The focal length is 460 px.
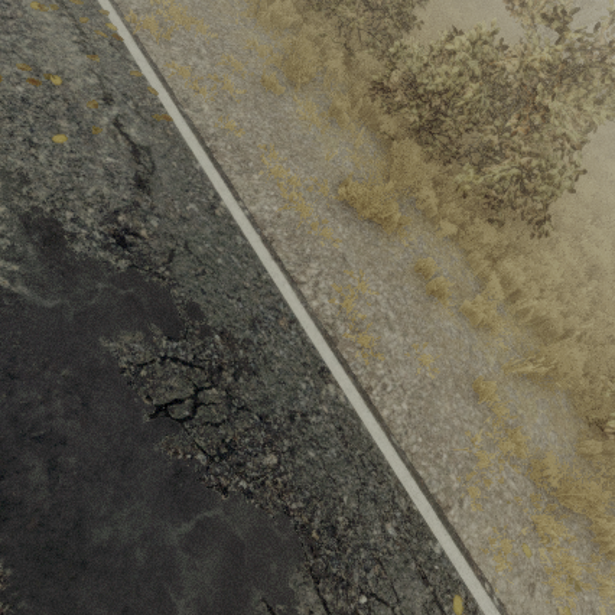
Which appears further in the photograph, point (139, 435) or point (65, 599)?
point (139, 435)

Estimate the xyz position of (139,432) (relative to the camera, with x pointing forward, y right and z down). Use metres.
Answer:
(4.00, -1.36, 1.00)

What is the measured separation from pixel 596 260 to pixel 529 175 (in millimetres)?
3109

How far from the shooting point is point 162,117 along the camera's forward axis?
5.71 meters

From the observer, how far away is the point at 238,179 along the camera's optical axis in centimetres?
599

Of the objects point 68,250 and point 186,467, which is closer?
point 186,467

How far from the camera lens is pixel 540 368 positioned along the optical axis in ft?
21.1

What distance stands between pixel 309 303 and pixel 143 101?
3301mm

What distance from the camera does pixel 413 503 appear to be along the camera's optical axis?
491 cm

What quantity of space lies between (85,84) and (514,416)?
6831 millimetres

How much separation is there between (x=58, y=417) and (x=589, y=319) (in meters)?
8.36

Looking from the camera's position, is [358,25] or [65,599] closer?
[65,599]

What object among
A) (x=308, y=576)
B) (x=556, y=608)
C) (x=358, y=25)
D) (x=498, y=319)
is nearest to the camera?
(x=308, y=576)

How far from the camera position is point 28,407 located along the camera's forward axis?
3729mm

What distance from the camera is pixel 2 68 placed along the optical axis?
16.2 feet

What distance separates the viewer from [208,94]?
6.54 meters

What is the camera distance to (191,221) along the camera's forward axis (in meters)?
5.20

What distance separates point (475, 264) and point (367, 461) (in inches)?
161

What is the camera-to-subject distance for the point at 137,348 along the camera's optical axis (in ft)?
14.1

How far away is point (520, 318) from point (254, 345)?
4925 millimetres

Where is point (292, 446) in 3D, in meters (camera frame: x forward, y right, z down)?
(4.55, -0.13, 1.29)

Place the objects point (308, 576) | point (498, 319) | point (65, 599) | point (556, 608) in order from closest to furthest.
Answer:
point (65, 599), point (308, 576), point (556, 608), point (498, 319)

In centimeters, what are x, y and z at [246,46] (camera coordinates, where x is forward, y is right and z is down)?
(736, -102, -437)
